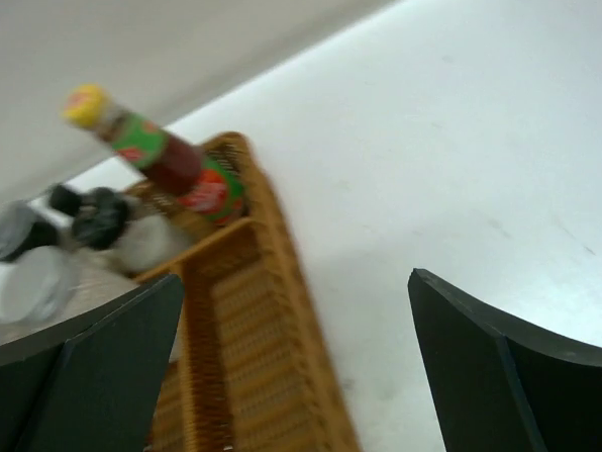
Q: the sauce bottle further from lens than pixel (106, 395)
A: yes
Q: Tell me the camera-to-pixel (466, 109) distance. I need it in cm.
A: about 37.8 centimeters
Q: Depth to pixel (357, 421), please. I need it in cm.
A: about 28.8 centimeters
